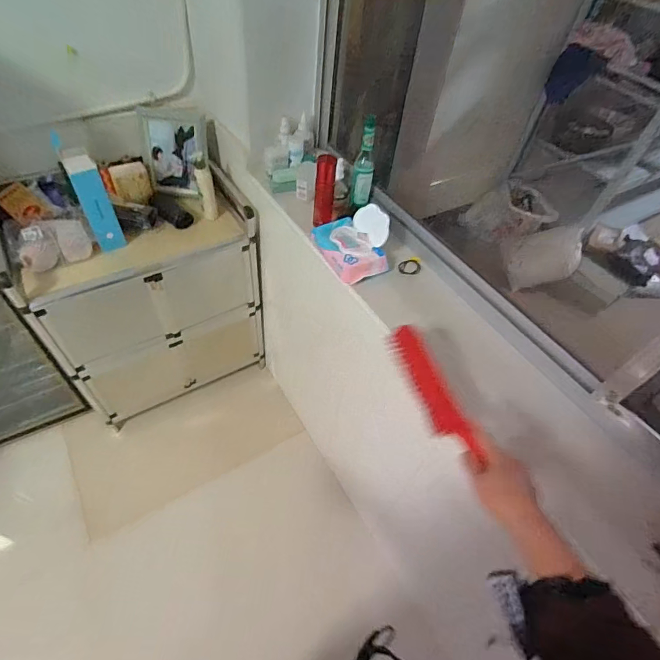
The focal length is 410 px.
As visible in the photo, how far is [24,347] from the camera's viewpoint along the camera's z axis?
134.4 centimetres

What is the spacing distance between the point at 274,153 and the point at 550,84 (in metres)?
1.826

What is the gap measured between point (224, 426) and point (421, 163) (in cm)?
158.8

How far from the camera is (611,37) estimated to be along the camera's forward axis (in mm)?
1880

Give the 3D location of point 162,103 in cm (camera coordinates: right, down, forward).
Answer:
(-50.7, -68.2, 122.3)

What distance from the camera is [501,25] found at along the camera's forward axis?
172.9 cm

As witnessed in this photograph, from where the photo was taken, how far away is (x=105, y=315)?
1.174m

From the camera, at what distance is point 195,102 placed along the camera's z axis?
123.4 centimetres

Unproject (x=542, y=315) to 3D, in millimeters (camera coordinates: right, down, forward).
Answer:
(1256, -88, 2398)

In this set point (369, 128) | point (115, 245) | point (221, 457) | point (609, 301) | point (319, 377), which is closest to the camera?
point (369, 128)

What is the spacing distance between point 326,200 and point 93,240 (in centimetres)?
62.7

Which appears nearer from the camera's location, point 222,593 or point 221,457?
point 222,593

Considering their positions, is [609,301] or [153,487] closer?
[153,487]

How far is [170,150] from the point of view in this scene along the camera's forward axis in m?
1.245

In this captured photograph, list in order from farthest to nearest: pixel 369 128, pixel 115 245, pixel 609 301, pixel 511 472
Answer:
pixel 609 301 → pixel 115 245 → pixel 369 128 → pixel 511 472

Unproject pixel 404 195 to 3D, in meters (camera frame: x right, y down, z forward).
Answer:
(0.409, -0.733, 2.213)

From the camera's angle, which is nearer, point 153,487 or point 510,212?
point 153,487

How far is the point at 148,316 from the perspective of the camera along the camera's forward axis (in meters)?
1.264

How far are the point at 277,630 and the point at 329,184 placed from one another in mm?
1238

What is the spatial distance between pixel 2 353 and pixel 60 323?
1.330 feet

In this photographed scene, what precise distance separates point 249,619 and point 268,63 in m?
1.521

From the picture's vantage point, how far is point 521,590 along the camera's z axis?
1.305 feet

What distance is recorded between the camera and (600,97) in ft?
6.753
